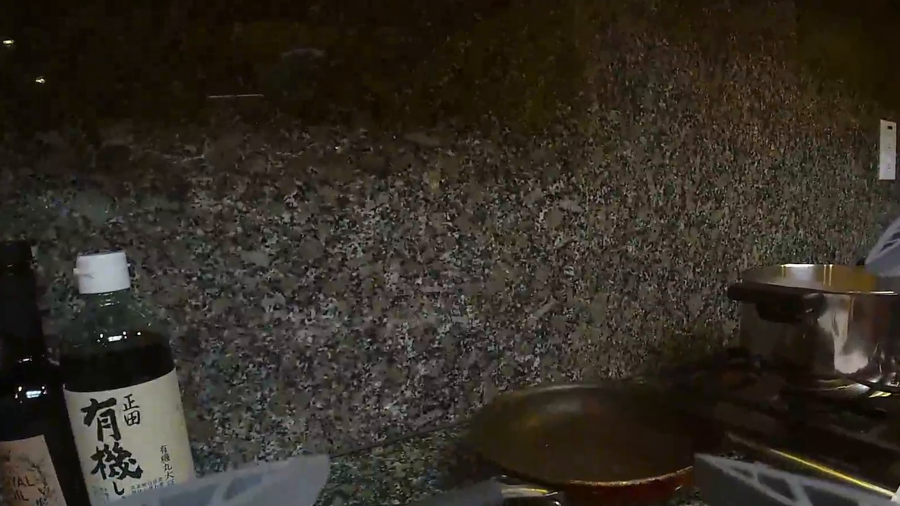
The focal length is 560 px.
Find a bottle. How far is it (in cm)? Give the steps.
Pixel: (119, 372)
Opposite edges: (64, 386), (175, 364)
Span in pixels = √((175 - 64)² + (386 - 364)²) = 113 px
Actual span ≈ 6.5 cm
Depth = focal length · actual span / span in pixels = 560 · 6.5 / 113 = 32.2 cm
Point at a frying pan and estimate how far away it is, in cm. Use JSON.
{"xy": [578, 443], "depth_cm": 47.7}
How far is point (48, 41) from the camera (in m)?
0.334
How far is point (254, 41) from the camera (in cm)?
41.2
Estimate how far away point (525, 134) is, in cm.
55.9
